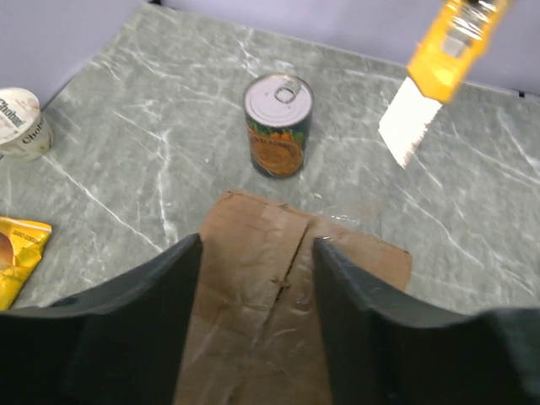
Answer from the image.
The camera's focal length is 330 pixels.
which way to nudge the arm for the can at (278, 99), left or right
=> For the can at (278, 99), it's right.
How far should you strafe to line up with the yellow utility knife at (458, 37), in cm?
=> Should be 8.2 cm right.
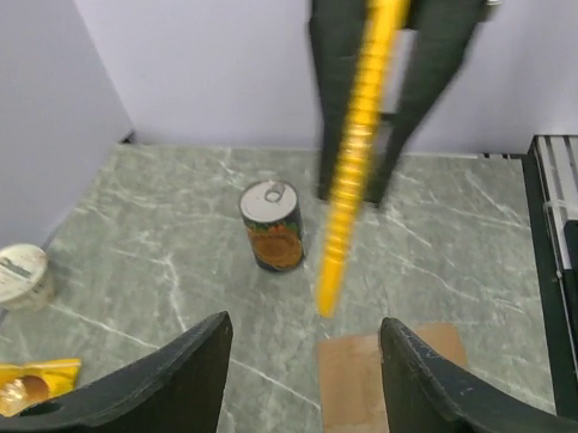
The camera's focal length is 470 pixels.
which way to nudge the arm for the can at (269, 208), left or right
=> For the can at (269, 208), it's left.
